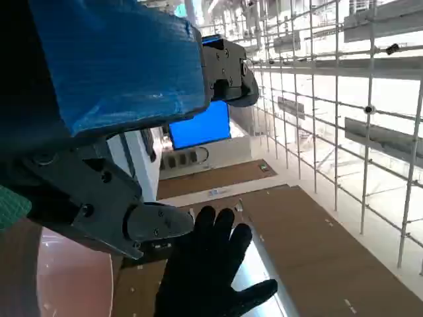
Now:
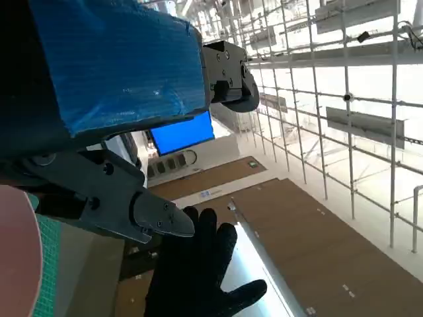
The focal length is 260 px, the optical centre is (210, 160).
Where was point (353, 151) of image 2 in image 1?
[369, 165]
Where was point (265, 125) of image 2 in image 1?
[280, 129]
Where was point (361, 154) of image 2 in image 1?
[377, 169]
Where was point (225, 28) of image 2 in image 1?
[250, 29]
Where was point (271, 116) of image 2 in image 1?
[287, 121]
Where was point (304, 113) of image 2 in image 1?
[321, 121]
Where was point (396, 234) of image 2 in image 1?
[405, 255]
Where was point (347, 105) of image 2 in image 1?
[367, 117]
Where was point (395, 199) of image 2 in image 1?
[408, 219]
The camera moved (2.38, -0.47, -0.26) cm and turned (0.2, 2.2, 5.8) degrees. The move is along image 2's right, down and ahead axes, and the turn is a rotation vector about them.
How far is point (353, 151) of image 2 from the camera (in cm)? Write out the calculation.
Same point in image 1: (369, 165)
Lens distortion: small
With the camera's turn undone = (369, 165) rotated by (-0.2, -2.2, -5.8) degrees = (355, 151)
Shift in x = 355 - 353 = 2 px, too small to triangulate
Depth by eye ≈ 323.6 cm
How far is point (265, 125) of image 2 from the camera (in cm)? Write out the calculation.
Same point in image 1: (280, 129)
Lens distortion: small
With the camera's turn undone = (280, 129) rotated by (-0.2, -2.2, -5.8) degrees = (266, 124)
Shift in x = 266 - 265 = 1 px, too small to triangulate
Depth by eye ≈ 515.6 cm
